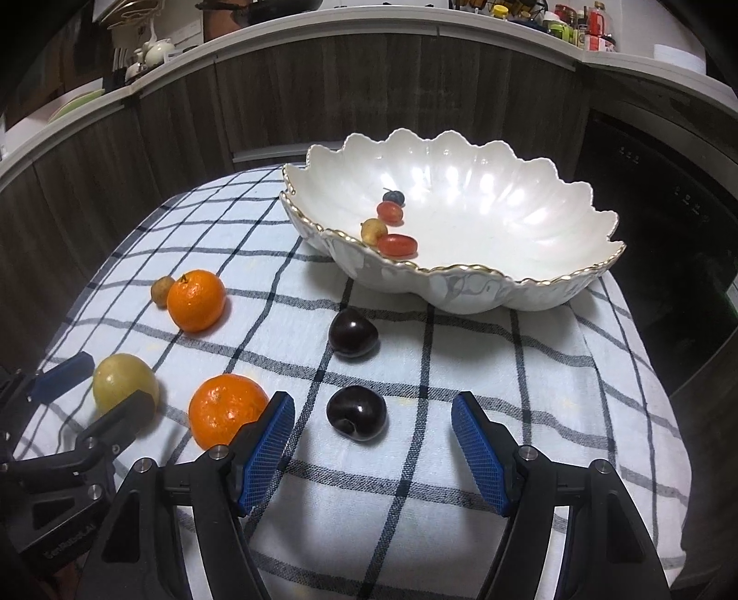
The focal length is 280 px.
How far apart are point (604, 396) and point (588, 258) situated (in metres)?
0.10

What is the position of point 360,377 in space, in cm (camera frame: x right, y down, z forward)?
(-0.7, 3.3, 15.9)

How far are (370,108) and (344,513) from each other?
77.1 cm

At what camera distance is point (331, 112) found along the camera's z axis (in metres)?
0.59

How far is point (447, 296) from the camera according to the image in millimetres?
135

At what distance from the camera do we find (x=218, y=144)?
25.76 inches

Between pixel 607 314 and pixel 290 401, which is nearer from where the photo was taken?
pixel 290 401

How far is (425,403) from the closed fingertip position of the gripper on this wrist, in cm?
3.3

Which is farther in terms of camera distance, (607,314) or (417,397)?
(607,314)

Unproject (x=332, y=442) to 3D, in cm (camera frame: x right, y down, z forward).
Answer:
(-2.0, 6.3, 13.3)

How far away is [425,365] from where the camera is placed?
0.16 metres

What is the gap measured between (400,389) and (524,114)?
2.470ft

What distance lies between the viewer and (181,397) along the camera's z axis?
146mm

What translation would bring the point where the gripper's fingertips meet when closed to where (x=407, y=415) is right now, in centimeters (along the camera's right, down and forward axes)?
(1.7, 1.4, 1.3)

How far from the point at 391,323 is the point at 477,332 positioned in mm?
56

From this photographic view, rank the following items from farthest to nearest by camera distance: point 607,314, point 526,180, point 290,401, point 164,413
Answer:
point 526,180
point 607,314
point 164,413
point 290,401

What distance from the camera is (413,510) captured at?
0.354ft

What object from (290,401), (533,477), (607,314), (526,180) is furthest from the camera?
(526,180)

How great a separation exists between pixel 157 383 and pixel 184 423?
34 millimetres

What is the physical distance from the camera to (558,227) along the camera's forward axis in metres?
0.22

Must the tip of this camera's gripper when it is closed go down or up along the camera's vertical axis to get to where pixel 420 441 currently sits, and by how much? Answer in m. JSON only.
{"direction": "down", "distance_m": 0.025}

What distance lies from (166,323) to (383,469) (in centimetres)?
19.5

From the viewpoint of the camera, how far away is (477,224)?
10.05 inches

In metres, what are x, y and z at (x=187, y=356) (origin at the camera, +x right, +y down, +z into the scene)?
(-0.130, 0.027, 0.167)

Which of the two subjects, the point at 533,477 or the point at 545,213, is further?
the point at 545,213

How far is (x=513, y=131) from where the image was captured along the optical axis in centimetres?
55.2

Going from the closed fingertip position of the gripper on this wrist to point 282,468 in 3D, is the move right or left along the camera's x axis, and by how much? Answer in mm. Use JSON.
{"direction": "left", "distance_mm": 46}
